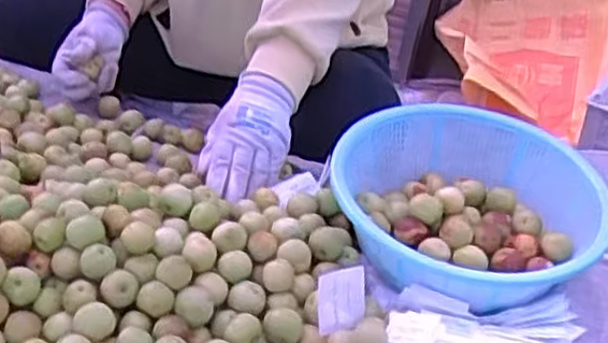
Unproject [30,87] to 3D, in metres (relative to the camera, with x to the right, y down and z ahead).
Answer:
(-0.411, -0.126, 1.210)

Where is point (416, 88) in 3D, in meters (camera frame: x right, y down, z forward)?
(0.299, -0.220, 2.153)

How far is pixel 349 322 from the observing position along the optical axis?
2.463 feet

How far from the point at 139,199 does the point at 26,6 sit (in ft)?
2.331

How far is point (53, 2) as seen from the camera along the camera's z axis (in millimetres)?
1365

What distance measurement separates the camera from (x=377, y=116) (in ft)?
3.055

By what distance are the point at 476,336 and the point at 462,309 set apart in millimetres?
51

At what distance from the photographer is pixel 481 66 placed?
6.250 ft

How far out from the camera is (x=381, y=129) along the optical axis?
0.932m

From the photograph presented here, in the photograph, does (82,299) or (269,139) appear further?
(269,139)

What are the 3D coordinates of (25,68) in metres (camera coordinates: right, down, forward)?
(-0.440, -0.163, 1.270)

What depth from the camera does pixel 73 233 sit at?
2.405 feet

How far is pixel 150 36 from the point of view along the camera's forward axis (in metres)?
1.406

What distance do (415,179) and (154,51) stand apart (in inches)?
24.97

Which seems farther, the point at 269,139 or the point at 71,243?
the point at 269,139

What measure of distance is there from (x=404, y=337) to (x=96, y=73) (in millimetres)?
666

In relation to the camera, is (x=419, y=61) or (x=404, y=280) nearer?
(x=404, y=280)

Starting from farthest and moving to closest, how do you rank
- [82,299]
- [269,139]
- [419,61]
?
1. [419,61]
2. [269,139]
3. [82,299]

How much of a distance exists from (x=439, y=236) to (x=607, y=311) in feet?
0.600

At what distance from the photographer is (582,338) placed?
754mm

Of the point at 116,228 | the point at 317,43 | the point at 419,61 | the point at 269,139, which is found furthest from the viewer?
the point at 419,61

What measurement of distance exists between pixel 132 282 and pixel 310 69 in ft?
1.406

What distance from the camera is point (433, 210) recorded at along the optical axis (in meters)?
0.850
